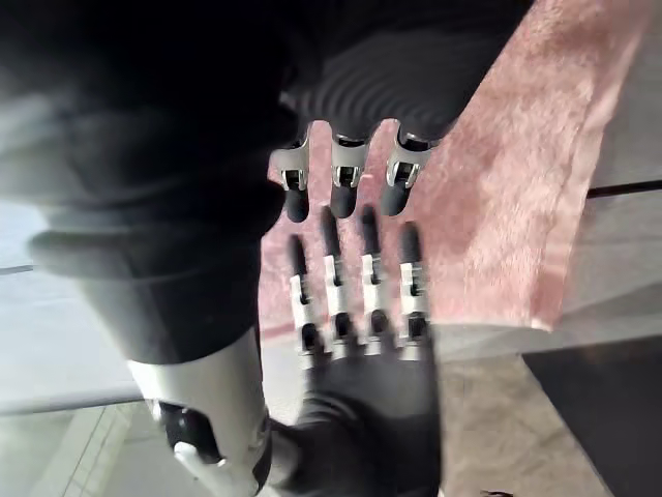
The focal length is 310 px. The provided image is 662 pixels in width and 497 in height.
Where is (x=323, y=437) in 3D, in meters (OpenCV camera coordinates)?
(0.001, 0.089, 0.156)

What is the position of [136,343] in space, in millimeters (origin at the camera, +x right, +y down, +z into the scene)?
(-43, 19, 72)

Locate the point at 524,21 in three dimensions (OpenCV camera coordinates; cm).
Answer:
(13.3, -15.6, 20.2)

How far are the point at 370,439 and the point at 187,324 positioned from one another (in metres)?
0.134

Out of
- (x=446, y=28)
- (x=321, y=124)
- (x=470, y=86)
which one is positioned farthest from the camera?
(x=321, y=124)

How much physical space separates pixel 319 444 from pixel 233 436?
0.067 meters

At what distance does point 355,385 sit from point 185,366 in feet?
0.374

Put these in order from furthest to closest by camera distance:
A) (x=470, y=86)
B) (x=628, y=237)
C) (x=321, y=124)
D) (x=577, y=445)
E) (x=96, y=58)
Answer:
(x=628, y=237)
(x=577, y=445)
(x=321, y=124)
(x=470, y=86)
(x=96, y=58)

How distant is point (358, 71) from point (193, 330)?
70mm

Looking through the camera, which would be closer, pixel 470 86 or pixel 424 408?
pixel 470 86

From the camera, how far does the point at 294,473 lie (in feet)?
0.479

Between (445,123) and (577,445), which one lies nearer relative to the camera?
(445,123)

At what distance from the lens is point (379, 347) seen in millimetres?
184

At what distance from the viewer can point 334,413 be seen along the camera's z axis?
0.163 metres

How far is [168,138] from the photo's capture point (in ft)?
0.156

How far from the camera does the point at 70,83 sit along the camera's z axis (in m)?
0.041

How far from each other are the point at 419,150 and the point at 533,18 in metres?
0.161

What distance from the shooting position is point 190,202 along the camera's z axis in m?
0.055

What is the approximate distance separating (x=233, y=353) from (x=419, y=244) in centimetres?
15.0

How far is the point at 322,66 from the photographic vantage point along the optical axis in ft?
0.210

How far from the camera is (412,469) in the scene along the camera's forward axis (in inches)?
6.40

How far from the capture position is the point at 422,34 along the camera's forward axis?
6.3 centimetres
